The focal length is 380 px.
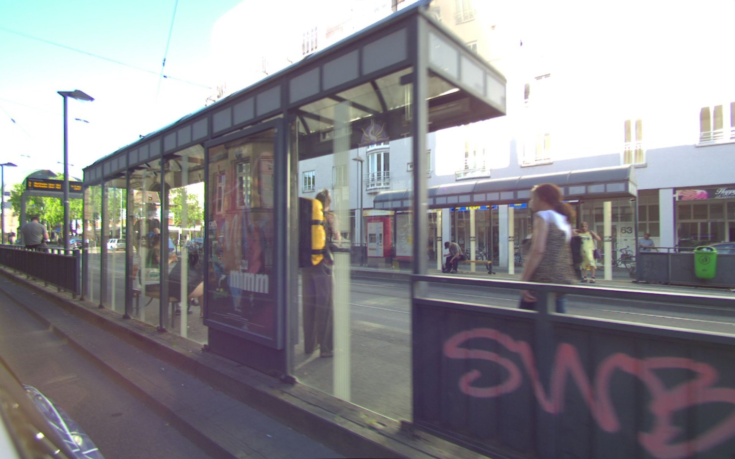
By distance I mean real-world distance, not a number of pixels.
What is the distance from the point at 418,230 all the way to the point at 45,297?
9.93m

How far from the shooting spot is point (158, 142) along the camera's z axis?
4.90 metres

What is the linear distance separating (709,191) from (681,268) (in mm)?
7985

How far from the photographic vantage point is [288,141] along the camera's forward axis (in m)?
3.13

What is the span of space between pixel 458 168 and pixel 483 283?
39.3ft

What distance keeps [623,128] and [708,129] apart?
9.13 ft

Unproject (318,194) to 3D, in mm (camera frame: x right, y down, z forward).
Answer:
(-404, -311, 3572)

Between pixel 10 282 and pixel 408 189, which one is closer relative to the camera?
pixel 408 189

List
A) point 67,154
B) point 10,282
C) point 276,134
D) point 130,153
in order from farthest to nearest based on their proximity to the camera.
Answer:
point 10,282, point 67,154, point 130,153, point 276,134

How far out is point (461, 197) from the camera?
461 inches

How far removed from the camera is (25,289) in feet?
32.7

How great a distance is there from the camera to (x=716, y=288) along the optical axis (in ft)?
37.8

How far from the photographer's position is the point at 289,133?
3070 mm

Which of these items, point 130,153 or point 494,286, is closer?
point 130,153

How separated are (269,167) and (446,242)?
33.9ft

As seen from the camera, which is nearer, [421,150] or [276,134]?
[421,150]

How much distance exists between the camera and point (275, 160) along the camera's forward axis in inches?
127

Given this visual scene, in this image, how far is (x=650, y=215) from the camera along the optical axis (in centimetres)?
1816

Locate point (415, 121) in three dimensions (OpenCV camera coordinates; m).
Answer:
(0.32, -0.63, 2.30)

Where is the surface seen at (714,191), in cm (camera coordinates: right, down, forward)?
(1344, -138, 1456)

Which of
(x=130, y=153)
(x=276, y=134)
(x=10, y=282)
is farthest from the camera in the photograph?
(x=10, y=282)

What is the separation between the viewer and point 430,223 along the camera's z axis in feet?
7.28

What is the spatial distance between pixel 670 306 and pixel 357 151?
8.31m
